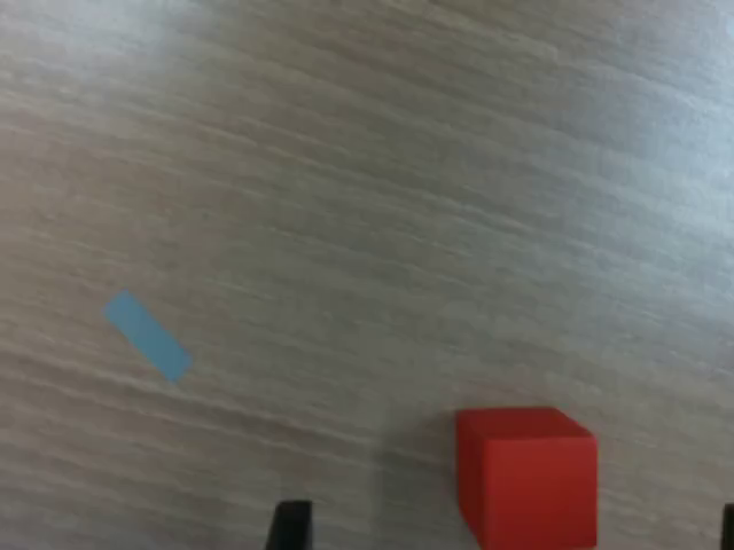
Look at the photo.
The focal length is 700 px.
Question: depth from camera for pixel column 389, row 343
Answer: ~0.171 m.

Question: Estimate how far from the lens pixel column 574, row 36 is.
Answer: ~0.169 m.

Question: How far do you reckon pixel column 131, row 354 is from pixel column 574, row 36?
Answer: ~0.129 m.

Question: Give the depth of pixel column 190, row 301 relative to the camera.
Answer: ~0.164 m.

